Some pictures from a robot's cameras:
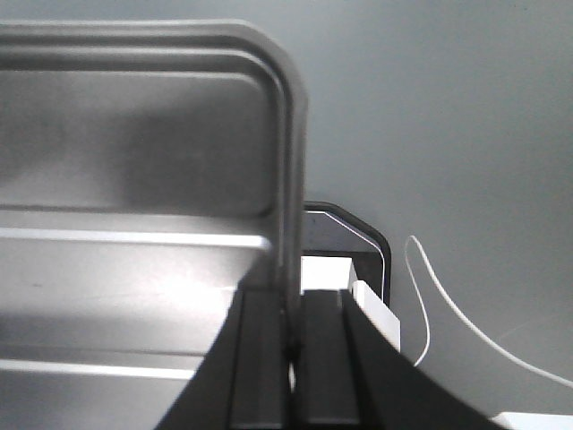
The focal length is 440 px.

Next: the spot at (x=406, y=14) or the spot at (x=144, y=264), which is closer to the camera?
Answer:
Should be the spot at (x=144, y=264).
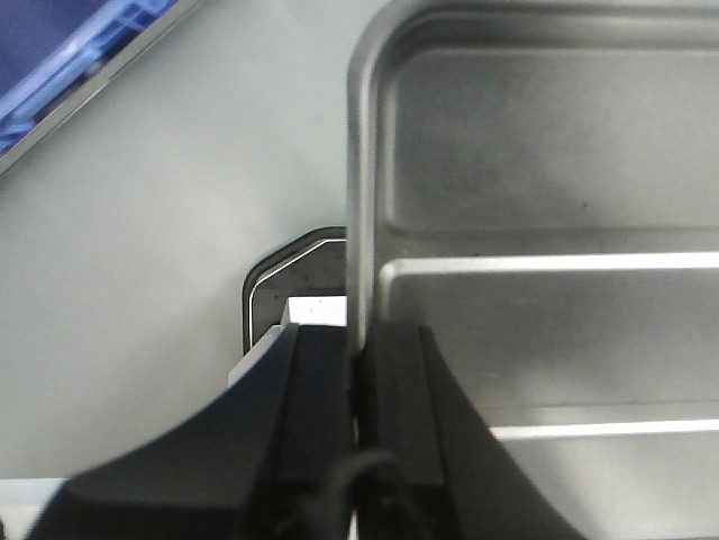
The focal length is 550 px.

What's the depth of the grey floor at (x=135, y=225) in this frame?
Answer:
It's 851 mm away.
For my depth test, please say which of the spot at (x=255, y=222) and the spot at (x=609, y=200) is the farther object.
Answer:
The spot at (x=255, y=222), I'd say.
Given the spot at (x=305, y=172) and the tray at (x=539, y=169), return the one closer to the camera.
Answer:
The tray at (x=539, y=169) is the nearer one.
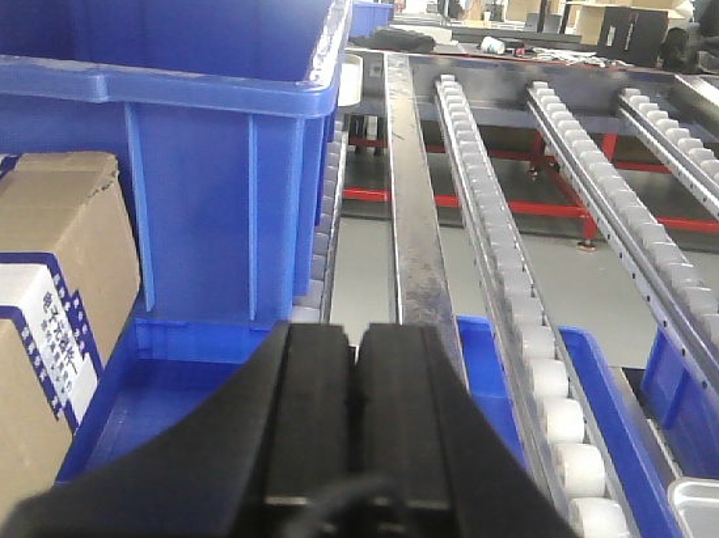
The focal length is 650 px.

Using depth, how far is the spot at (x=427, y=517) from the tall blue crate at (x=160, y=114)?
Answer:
Approximately 293 mm.
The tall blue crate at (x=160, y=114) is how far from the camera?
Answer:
323 mm, roughly.
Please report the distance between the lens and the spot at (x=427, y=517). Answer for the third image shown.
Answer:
About 72 mm.
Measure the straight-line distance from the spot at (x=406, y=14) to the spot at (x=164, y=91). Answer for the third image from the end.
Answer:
The distance is about 1035 mm.
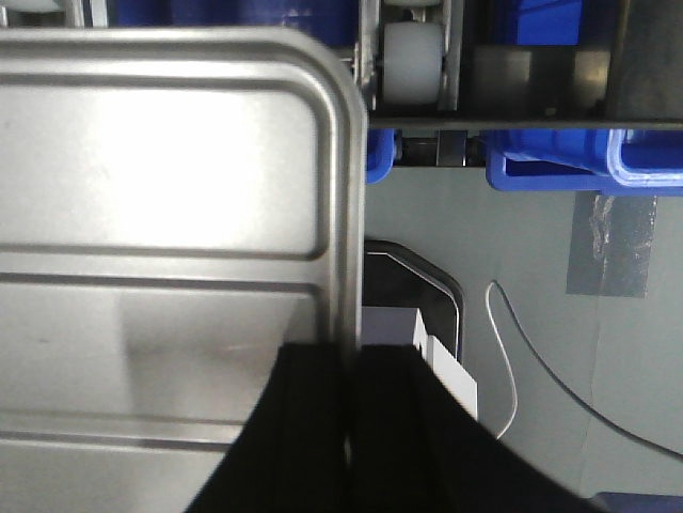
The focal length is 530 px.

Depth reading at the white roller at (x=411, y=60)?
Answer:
I'd say 226 mm.
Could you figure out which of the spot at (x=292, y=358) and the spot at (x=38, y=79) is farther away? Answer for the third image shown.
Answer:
The spot at (x=38, y=79), it's more distant.
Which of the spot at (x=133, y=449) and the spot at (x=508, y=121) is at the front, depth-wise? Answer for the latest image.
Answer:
The spot at (x=133, y=449), by the look of it.
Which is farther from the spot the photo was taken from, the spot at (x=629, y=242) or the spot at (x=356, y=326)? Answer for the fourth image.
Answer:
Probably the spot at (x=629, y=242).
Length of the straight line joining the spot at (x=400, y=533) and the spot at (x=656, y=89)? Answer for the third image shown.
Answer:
I get 927 mm.
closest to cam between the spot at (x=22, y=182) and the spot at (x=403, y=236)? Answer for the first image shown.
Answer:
The closer one is the spot at (x=22, y=182).
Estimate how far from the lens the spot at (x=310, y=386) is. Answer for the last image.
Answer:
The spot at (x=310, y=386) sits about 92 mm away.
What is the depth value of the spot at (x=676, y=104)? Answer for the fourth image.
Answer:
Estimated at 202 mm.
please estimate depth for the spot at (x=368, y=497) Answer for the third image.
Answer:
77 mm, roughly.
